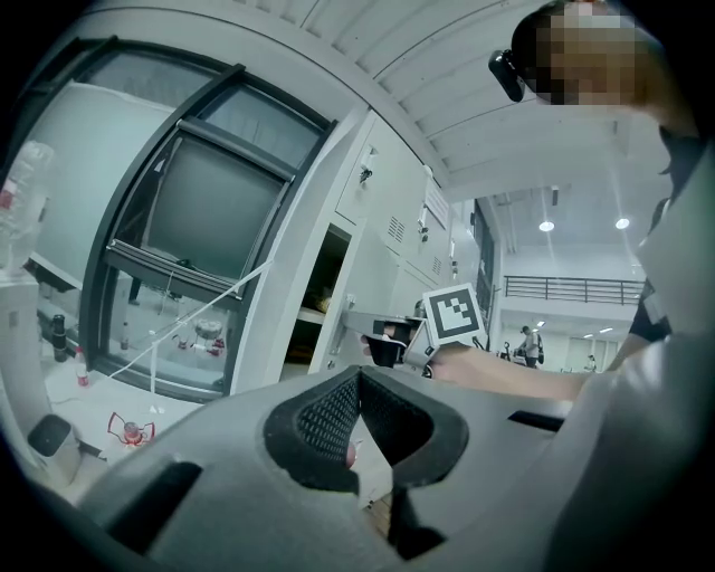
- Need depth of pixel (x=283, y=324) from the camera.
- ~0.311 m.
- From the camera's viewpoint, is pixel (x=447, y=323) closer in than pixel (x=489, y=268)? Return a boolean.
- True
- Pixel (x=273, y=320) vs pixel (x=278, y=390), which is nearer the lens?
- Pixel (x=278, y=390).
- how far is pixel (x=273, y=320) from pixel (x=472, y=208) in real life
- ~3.274 m.
- So how far is pixel (x=447, y=323) from pixel (x=283, y=324)?
- ~0.285 m.
- How much distance separates the camera from pixel (x=472, y=208)?
- ~2.421 m.
